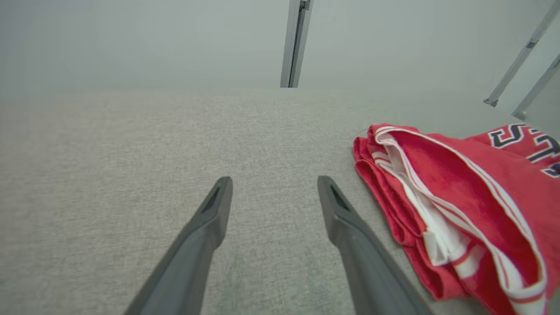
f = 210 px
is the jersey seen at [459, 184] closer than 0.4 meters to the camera yes
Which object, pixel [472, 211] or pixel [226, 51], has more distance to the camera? pixel [226, 51]
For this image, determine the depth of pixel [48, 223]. 0.142 meters
